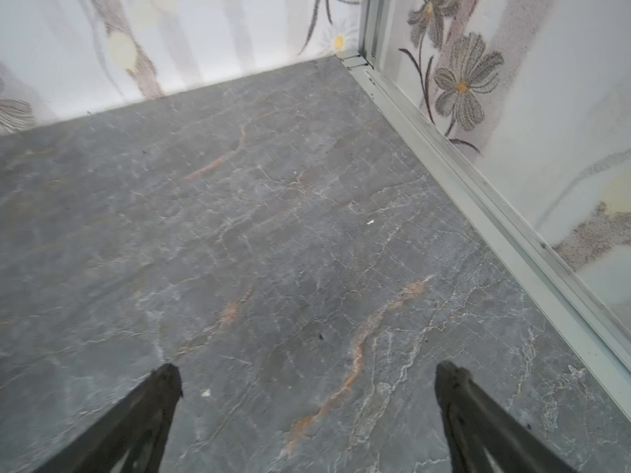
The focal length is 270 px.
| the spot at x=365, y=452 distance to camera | 188 millimetres |
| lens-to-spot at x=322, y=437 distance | 192 millimetres |
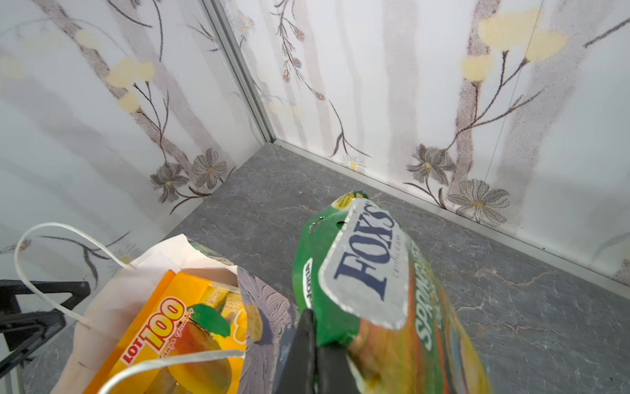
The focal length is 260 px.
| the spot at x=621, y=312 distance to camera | 376 millimetres |
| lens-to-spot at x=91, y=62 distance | 473 millimetres |
